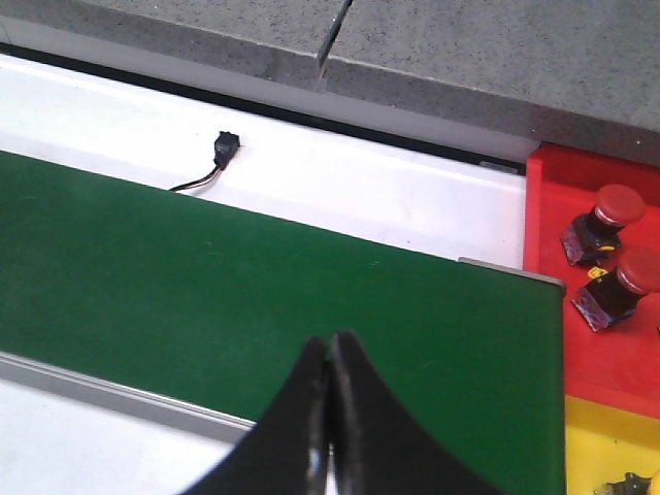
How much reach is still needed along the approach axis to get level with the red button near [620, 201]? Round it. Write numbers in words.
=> Eleven inches.
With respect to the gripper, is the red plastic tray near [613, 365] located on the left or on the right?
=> Right.
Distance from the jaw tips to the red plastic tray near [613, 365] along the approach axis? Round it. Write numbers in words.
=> Nine inches.
